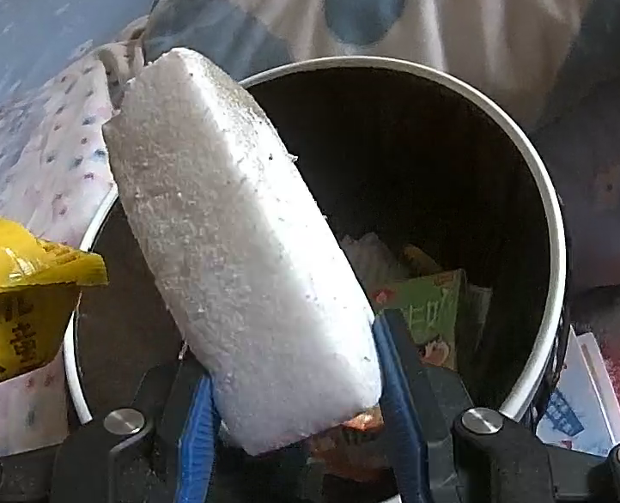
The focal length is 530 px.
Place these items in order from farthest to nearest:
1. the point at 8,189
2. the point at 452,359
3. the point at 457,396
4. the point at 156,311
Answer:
the point at 8,189, the point at 156,311, the point at 452,359, the point at 457,396

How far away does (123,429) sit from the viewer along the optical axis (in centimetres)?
7.8

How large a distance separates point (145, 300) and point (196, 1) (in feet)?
0.743

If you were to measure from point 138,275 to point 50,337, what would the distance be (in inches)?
4.33

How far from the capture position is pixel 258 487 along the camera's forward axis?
0.199 m

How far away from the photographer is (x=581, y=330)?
501 millimetres

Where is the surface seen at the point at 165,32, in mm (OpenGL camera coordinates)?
(-108, 161, -357)

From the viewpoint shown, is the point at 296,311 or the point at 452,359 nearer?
the point at 296,311

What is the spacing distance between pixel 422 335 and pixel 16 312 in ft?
0.489

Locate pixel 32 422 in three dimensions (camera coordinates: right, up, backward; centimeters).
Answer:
(-12.8, -8.4, -21.4)

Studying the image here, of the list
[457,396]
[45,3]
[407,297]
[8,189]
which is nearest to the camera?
[457,396]

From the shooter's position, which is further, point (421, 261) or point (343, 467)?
point (421, 261)

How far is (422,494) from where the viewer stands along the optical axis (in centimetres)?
7.2

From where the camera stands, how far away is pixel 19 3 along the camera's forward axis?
107.3 cm

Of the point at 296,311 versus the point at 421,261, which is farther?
the point at 421,261

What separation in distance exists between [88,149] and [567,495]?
0.341 meters

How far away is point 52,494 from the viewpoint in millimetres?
61

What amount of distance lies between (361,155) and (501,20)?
11.0 centimetres

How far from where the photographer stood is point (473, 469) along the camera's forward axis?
74mm

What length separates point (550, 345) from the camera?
0.465ft

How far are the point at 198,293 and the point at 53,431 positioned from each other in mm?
166

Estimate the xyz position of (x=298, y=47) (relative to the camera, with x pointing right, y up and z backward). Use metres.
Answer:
(-0.006, 0.117, -0.289)

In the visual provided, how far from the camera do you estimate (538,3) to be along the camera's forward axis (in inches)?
9.64
